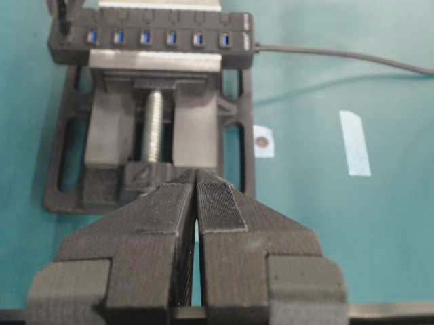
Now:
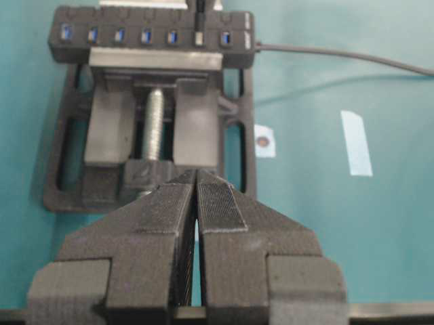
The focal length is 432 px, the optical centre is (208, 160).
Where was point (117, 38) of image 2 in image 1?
[116, 40]
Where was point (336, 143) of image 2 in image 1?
[335, 144]
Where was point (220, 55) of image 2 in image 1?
[219, 57]
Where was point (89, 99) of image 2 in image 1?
[88, 101]
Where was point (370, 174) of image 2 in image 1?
[369, 174]
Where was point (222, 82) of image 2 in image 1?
[221, 83]
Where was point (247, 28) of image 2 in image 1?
[246, 29]
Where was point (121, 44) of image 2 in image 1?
[121, 45]
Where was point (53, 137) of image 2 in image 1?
[53, 139]
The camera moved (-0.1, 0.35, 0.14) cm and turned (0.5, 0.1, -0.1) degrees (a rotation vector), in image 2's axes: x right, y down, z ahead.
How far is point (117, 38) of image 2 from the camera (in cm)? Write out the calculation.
Match in image 1: (116, 40)
Lens distortion: small
Corrected for the turn = (116, 40) rotated by (-0.5, -0.1, 0.1) degrees = (116, 44)
Parallax in y = 44 - 38 = 6 px, too small to triangulate
Depth by eye ≈ 32.5 cm
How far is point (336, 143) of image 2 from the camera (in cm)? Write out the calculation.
Match in image 1: (335, 144)
Lens distortion: small
Corrected for the turn = (335, 144) rotated by (-0.5, -0.1, 0.1) degrees = (334, 148)
Parallax in y = 148 - 143 = 5 px, too small to triangulate
Depth by eye ≈ 35.7 cm
